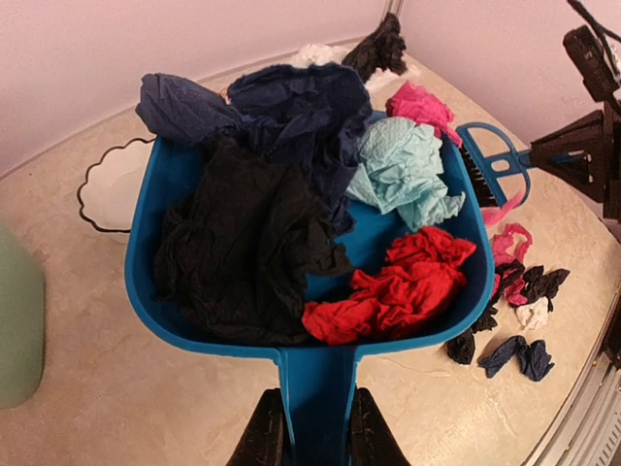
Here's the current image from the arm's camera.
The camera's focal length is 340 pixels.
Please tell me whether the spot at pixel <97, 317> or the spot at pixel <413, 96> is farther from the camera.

The spot at pixel <97, 317>.

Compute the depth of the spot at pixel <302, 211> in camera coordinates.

Around 9.7 cm.

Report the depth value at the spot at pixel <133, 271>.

Around 8.9 cm.

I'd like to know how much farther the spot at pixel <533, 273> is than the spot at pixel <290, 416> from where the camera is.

Around 30.0 cm.

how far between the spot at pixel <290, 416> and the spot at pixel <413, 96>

Around 11.6 cm.

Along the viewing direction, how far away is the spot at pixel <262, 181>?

Around 9.7 cm.

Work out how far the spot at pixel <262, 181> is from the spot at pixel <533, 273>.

Around 41.7 cm.

